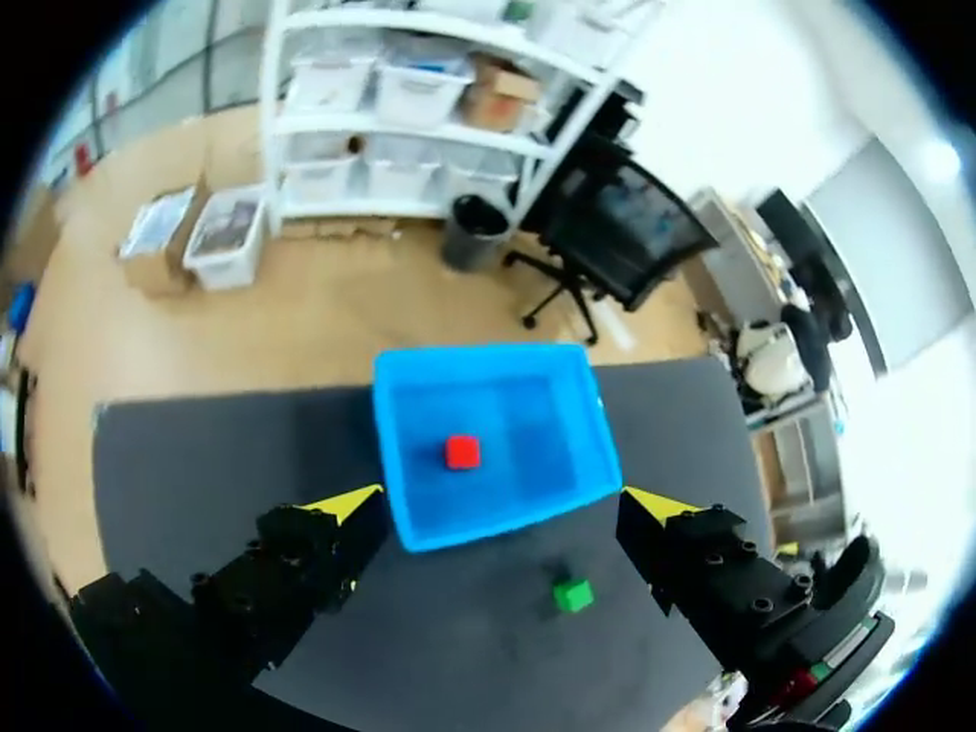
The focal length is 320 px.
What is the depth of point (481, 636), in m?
0.25
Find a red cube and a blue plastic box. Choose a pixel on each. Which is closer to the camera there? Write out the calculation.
Red cube: at (462, 450), depth ≈ 30.0 cm
Blue plastic box: at (529, 404), depth ≈ 38.5 cm
Compare the depths: 30.0 < 38.5
Answer: red cube
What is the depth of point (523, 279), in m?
1.49
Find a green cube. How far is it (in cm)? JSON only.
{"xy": [574, 595], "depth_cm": 28.3}
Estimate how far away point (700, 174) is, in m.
1.65
